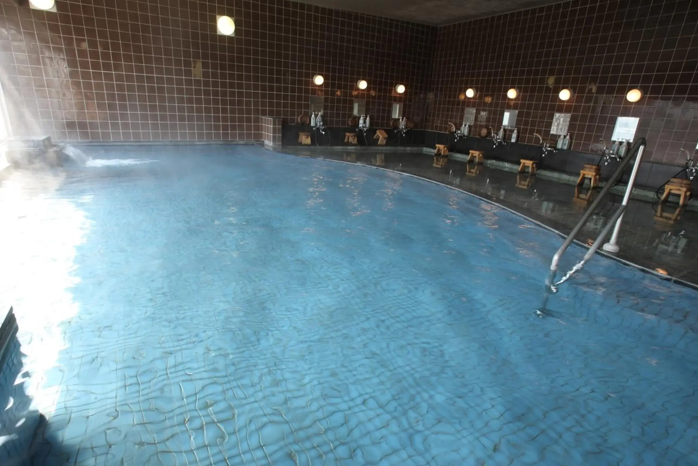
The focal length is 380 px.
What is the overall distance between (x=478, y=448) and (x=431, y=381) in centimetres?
44

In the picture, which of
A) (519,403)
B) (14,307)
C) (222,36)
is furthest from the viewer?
(222,36)

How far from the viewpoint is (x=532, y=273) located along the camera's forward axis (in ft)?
11.3

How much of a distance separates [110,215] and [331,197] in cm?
272

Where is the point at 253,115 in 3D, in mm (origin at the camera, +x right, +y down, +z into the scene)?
(-2330, -2856, 9309)

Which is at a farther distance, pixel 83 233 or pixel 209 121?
pixel 209 121

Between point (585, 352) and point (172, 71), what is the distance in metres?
8.92

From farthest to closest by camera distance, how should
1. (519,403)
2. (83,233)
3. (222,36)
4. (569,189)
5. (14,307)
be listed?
1. (222,36)
2. (569,189)
3. (83,233)
4. (14,307)
5. (519,403)

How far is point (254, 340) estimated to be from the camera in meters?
2.33

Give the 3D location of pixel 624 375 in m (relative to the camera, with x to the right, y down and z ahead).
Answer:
(1.62, 0.84, 2.24)

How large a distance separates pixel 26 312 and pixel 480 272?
3.44 meters

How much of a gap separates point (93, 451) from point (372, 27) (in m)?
10.4

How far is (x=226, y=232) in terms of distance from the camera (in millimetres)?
3963

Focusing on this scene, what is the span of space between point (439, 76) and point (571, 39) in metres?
3.68

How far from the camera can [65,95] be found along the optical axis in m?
7.54

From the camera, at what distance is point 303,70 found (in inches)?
371

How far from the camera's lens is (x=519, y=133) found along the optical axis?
8.70 metres

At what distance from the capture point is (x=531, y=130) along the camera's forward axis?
846 centimetres

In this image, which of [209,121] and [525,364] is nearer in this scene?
[525,364]

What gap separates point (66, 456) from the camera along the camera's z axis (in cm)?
152

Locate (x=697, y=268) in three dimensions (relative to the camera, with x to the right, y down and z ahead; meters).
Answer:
(3.13, 0.32, 3.42)

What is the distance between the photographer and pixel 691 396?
83.1 inches

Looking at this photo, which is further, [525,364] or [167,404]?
[525,364]
